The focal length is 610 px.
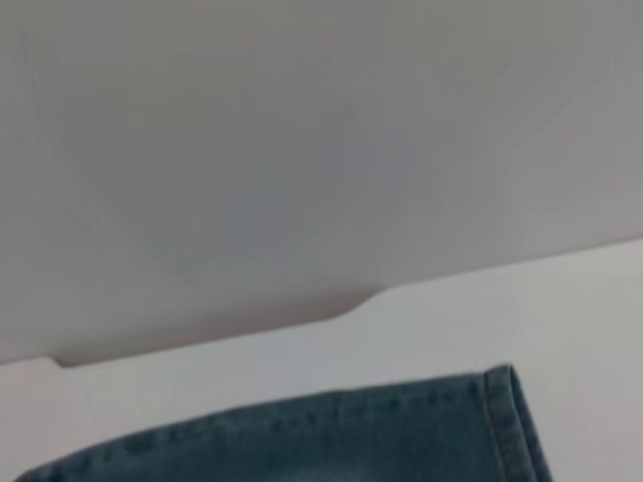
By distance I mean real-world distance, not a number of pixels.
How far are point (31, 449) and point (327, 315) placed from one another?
294 mm

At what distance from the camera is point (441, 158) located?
0.418m

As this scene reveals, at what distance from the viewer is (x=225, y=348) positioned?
549mm

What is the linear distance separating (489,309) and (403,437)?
0.119 meters

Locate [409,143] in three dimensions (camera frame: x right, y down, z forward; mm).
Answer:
(55, -67, 412)

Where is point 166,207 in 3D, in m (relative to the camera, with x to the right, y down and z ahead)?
(-0.127, -0.028, 0.478)

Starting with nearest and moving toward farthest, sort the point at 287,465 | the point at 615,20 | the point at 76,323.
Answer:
the point at 615,20, the point at 287,465, the point at 76,323

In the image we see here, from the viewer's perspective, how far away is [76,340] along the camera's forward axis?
634mm

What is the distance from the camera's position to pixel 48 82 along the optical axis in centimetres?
40.6

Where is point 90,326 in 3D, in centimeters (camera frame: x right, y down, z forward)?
(-23.7, 8.4, 61.3)

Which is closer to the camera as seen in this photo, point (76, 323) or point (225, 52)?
point (225, 52)

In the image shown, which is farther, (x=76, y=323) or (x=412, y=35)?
(x=76, y=323)

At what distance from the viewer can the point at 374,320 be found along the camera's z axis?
496 mm

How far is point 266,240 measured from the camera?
0.493m

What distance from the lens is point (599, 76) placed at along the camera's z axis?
36.6cm

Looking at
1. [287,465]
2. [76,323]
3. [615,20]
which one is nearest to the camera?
[615,20]

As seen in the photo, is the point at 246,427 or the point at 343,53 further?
the point at 246,427

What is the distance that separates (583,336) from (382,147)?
7.19 inches

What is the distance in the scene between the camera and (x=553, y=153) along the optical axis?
1.335 ft

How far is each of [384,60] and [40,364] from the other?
512mm

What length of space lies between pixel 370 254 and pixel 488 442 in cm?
17.6

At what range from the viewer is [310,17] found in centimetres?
35.6

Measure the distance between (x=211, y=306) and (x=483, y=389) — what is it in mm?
271
